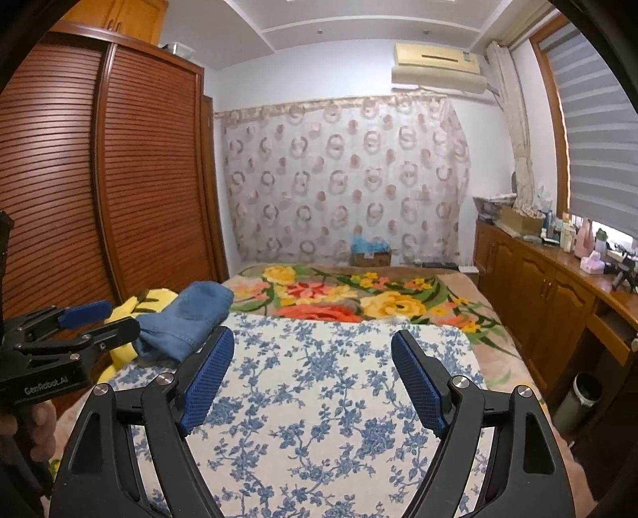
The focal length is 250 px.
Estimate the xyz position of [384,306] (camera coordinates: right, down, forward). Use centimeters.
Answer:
(33.6, 19.7, 110.2)

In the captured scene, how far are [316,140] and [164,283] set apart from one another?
1.660m

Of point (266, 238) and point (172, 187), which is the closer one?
point (172, 187)

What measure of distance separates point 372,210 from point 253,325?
1755mm

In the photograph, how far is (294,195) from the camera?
2133 millimetres

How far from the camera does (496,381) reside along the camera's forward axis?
54.5 centimetres

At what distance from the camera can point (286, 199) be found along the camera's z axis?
2.161 meters

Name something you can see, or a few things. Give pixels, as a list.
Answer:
- bin [579,402]

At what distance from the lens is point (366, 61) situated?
1.592 m

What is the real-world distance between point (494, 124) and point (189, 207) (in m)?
2.543

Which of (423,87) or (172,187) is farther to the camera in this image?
(423,87)

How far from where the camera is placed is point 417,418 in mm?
272

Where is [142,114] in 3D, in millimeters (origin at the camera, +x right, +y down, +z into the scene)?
(-765, -680, 756)

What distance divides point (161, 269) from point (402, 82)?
7.299 ft

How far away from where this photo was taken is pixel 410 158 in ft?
5.959

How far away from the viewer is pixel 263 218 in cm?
226.3

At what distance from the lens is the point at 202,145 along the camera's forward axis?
1223 mm

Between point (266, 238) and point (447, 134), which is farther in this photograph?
point (266, 238)
